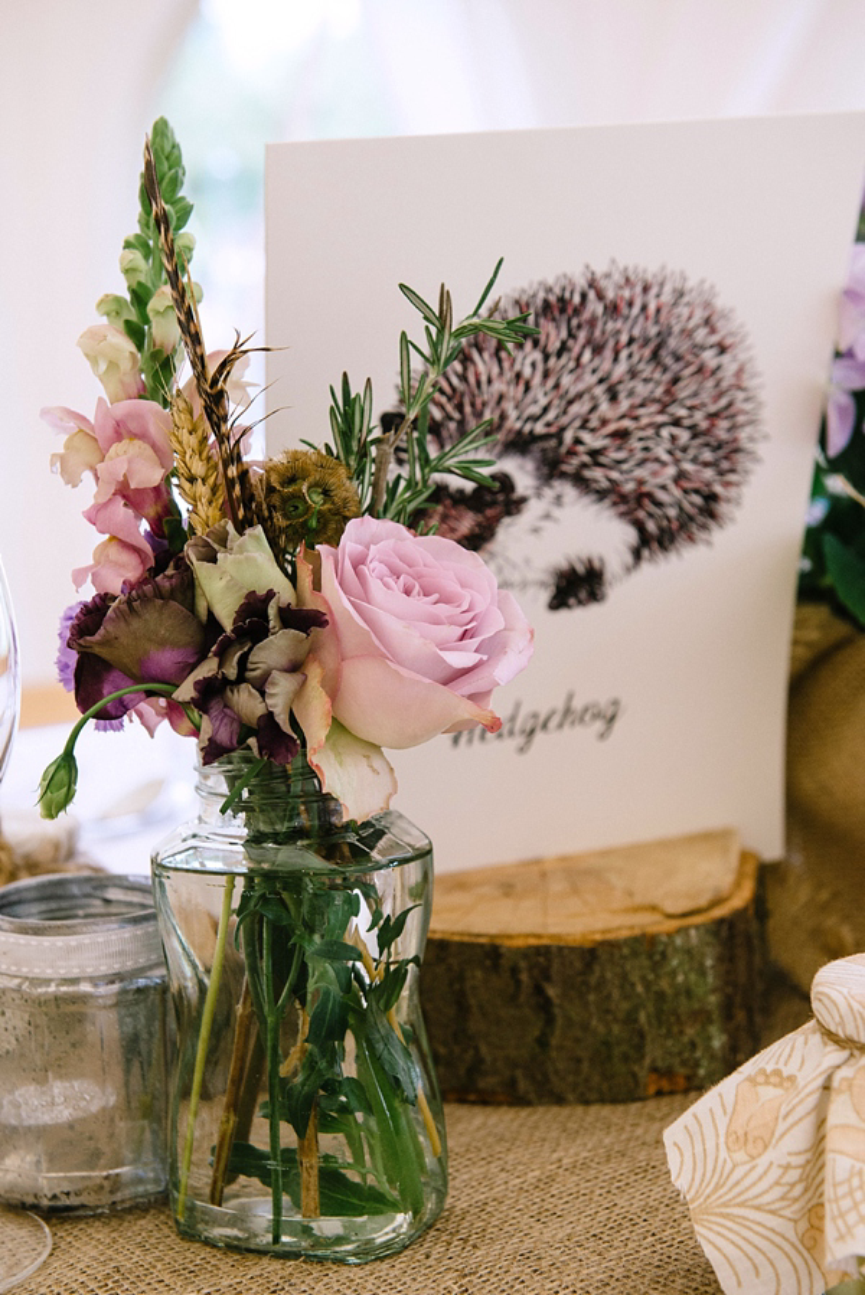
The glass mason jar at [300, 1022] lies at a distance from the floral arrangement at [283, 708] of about 8cm.
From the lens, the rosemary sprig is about 46cm away.
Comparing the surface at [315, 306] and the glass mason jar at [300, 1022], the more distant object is the surface at [315, 306].
